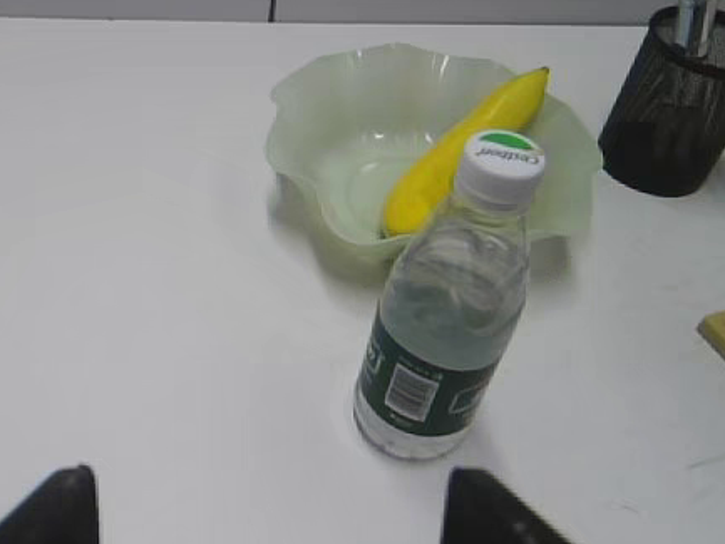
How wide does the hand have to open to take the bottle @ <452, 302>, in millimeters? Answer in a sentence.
The true width of the bottle @ <452, 302> is 55 millimeters.

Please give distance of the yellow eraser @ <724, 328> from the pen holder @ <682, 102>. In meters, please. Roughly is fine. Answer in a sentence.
A straight line from the yellow eraser @ <724, 328> to the pen holder @ <682, 102> would be 0.15 meters long.

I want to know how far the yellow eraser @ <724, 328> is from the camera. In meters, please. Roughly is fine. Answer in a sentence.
From the lens, the yellow eraser @ <724, 328> is about 0.48 meters away.

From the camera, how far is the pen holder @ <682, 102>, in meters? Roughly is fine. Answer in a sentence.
In camera coordinates, the pen holder @ <682, 102> has a depth of 0.53 meters.

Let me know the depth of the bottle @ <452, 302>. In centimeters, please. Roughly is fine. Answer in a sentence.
The depth of the bottle @ <452, 302> is 34 centimeters.

